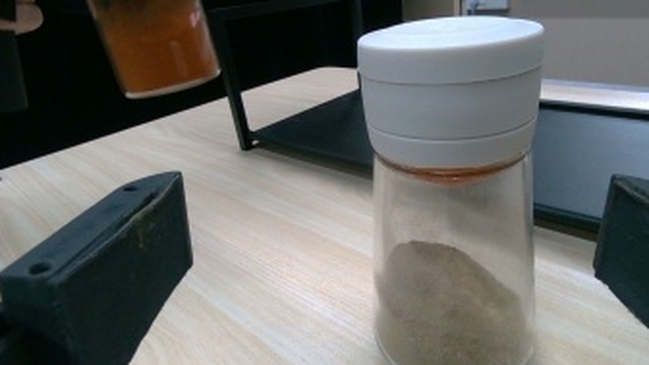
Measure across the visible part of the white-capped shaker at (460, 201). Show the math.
True span ≈ 5.3 cm
Opposite edges: (373, 201), (532, 201)
Span in pixels = 532 − 373 = 159 px
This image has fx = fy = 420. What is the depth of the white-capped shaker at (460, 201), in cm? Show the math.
Depth = focal length × true span ÷ span in pixels = 420 × 5.3 ÷ 159 = 14.0 cm
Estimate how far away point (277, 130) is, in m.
0.42
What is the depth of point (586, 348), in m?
0.17
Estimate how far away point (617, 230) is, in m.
0.09
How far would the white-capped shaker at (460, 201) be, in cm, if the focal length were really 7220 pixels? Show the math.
Depth = focal length × true span ÷ span in pixels = 7220 × 5.3 ÷ 159 = 240.7 cm
